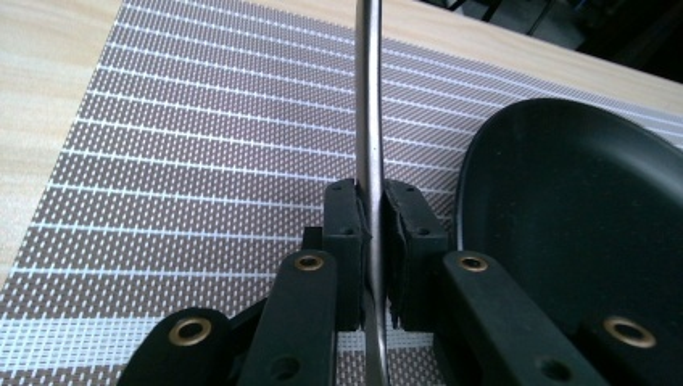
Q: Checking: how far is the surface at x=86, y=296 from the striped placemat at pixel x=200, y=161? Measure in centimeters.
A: 5.2
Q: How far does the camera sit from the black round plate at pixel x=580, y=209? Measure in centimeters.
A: 16.3
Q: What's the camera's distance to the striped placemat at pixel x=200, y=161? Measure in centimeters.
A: 12.1
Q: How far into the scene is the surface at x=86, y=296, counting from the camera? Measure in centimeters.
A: 9.1
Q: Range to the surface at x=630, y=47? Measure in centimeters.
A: 114.2
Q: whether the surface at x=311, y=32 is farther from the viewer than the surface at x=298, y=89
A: yes
